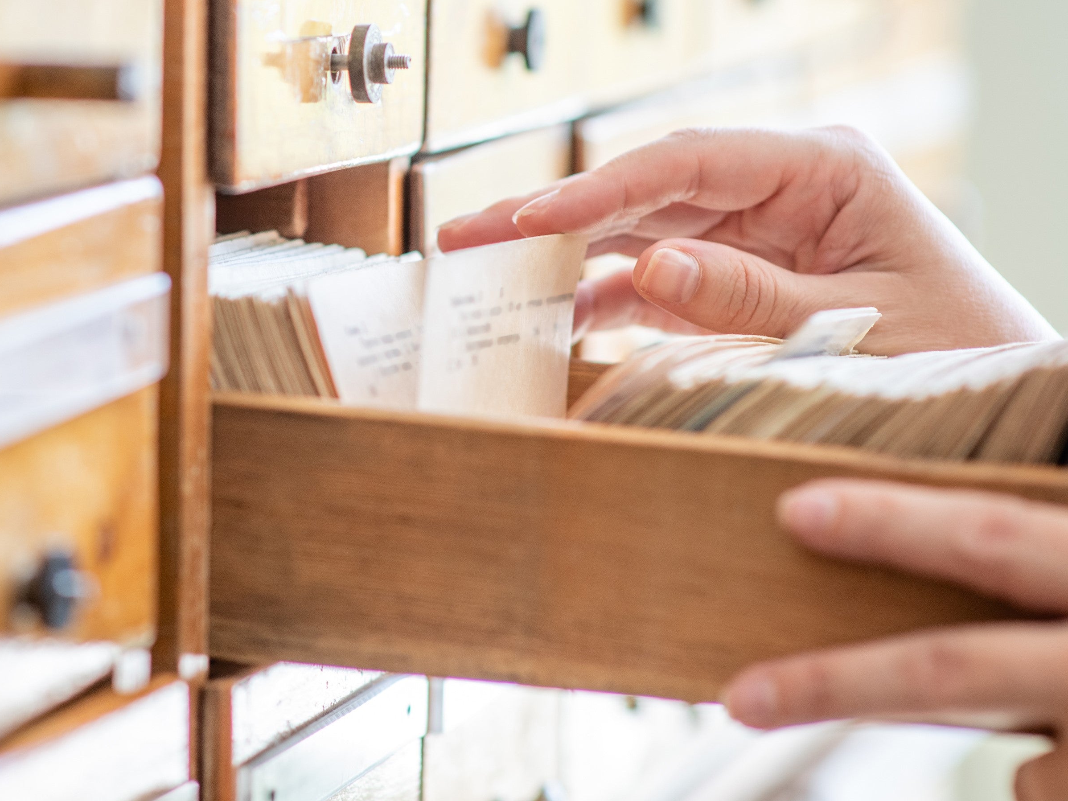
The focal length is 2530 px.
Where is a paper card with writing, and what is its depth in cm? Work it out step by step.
Position in the image: (500, 329)
Opposite edges: (461, 411), (544, 237)
Apparent span = √((544 − 461)² + (411 − 237)²) = 193 px
True span ≈ 5.6 cm
Distance = focal length × true span / apparent span = 2530 × 5.6 / 193 = 73.4 cm
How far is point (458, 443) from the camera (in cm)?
65.8
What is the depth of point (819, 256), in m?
0.887
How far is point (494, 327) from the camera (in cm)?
73.0
